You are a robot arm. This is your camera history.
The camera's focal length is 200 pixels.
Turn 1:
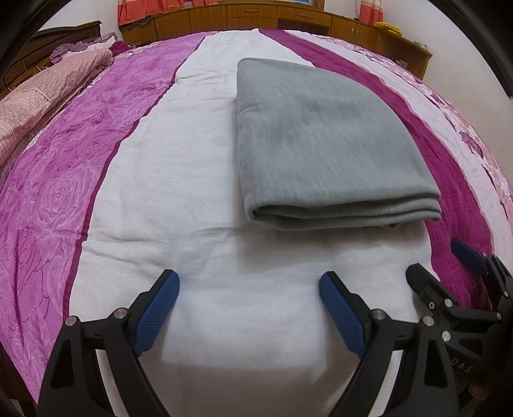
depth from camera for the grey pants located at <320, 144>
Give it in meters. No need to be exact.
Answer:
0.11
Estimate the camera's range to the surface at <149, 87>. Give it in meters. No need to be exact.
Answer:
0.28
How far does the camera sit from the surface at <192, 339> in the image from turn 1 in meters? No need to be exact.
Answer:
0.09
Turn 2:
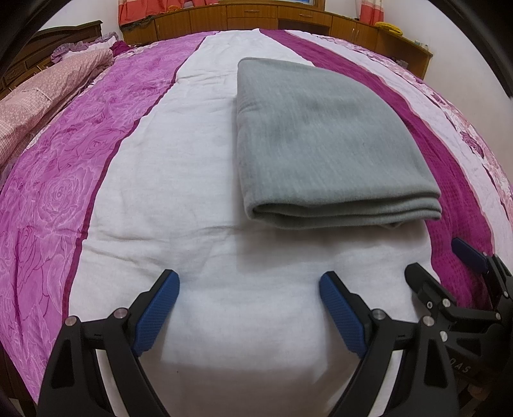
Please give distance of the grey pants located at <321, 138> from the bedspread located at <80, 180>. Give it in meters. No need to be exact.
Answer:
0.22
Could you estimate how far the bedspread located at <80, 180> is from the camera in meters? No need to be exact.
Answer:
0.14
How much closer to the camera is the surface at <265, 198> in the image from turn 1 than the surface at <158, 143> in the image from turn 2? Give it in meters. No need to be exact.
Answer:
0.08
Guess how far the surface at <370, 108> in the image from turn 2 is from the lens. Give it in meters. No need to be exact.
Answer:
0.13
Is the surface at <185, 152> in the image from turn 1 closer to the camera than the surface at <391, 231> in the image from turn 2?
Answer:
No.
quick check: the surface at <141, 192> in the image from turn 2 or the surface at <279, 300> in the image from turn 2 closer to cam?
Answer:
surface at <279, 300> in the image from turn 2
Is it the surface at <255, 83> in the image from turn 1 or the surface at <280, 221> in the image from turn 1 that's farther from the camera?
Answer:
surface at <255, 83> in the image from turn 1
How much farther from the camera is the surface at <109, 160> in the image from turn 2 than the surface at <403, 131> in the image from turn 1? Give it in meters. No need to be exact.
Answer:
0.03
